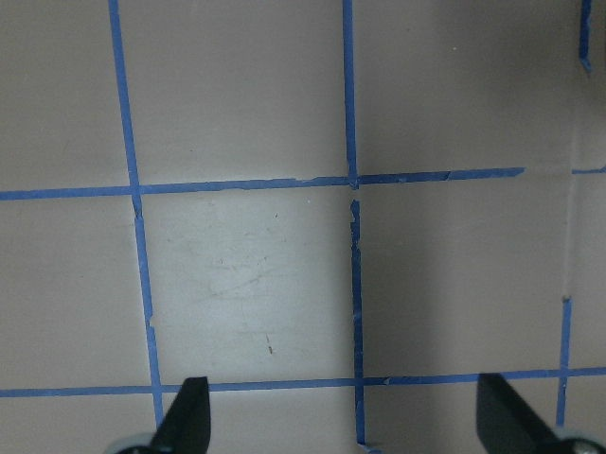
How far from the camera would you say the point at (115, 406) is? The depth is 52.4 centimetres.
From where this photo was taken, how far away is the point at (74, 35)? Estimated at 45.2 centimetres.
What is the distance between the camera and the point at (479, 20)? I'd estimate 44.6 centimetres.
